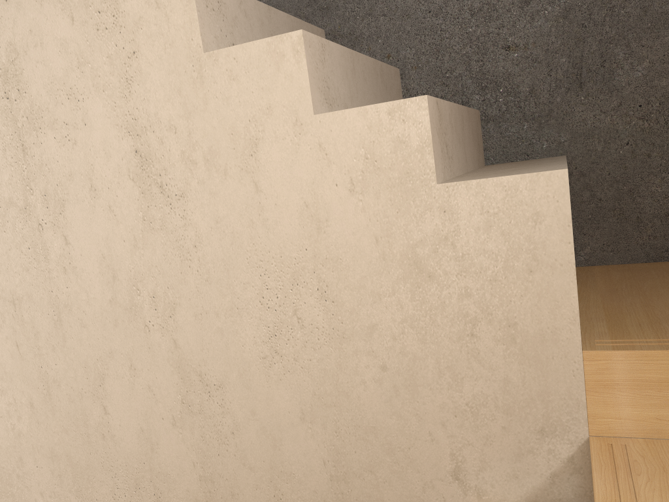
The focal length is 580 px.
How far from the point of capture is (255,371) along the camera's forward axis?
144cm

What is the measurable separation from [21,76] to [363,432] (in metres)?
1.27

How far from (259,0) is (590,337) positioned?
162cm

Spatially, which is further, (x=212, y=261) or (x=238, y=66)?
(x=212, y=261)

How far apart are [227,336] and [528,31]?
1298 millimetres

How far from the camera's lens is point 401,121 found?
1192 mm

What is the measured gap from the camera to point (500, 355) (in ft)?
3.96

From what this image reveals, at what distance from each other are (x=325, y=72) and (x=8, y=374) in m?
1.33

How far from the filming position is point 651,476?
101 centimetres

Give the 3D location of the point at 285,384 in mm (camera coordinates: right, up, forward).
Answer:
(-119, -324, 1411)

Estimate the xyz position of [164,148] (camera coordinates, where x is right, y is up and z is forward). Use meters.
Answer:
(-0.42, 0.25, 1.41)

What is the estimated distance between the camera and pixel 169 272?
1.48m

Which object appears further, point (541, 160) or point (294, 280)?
point (541, 160)

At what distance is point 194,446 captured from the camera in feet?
5.10

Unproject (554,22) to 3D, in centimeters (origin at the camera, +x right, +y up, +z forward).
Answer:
(67, 70, 177)

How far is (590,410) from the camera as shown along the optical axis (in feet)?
3.81

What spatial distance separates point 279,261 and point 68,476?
102 centimetres

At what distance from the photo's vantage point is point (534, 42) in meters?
1.80

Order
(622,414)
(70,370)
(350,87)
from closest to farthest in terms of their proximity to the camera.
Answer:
(622,414)
(350,87)
(70,370)

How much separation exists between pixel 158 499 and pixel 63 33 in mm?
1276

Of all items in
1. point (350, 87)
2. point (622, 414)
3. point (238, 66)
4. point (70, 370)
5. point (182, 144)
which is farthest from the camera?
point (70, 370)

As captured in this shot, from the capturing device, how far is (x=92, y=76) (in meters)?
1.45
